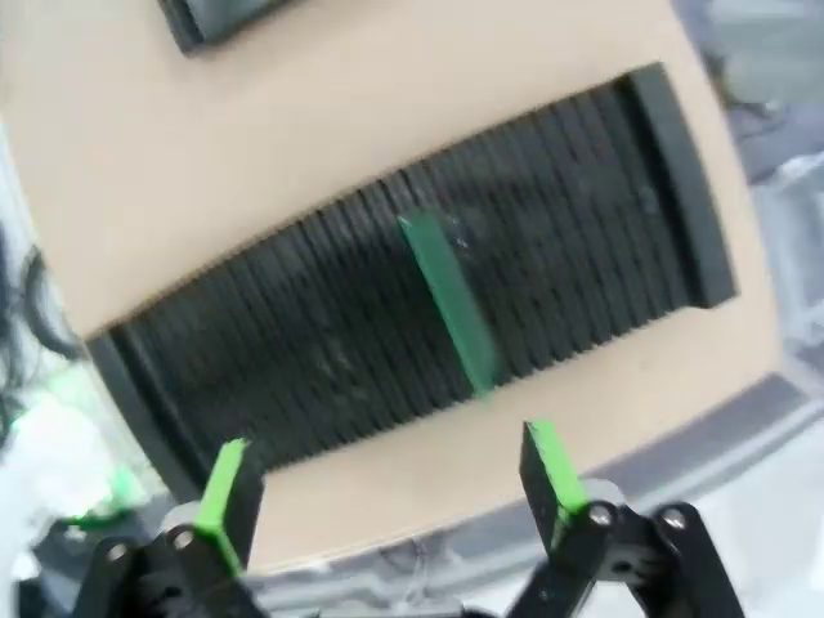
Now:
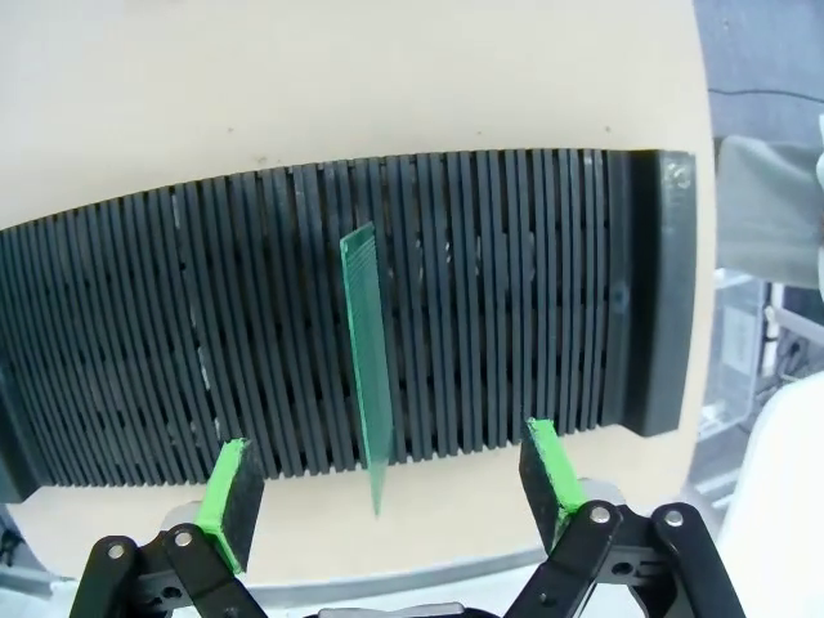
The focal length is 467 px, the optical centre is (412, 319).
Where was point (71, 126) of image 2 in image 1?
[183, 210]
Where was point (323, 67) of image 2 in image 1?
[356, 106]
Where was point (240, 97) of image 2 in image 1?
[304, 148]
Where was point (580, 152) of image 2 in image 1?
[571, 98]
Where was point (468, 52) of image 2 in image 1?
[457, 53]
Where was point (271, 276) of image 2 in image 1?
[371, 268]
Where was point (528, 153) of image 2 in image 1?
[531, 114]
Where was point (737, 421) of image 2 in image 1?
out of view
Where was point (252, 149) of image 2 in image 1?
[328, 183]
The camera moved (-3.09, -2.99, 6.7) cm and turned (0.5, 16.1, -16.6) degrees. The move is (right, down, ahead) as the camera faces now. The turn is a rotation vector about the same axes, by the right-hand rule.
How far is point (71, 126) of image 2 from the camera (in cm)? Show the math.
Match in image 1: (183, 210)
Lens distortion: too large to triangulate
Depth by eye ≈ 21.4 cm
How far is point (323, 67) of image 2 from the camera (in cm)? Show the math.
Match in image 1: (356, 106)
Lens distortion: too large to triangulate
Depth by eye ≈ 23.2 cm
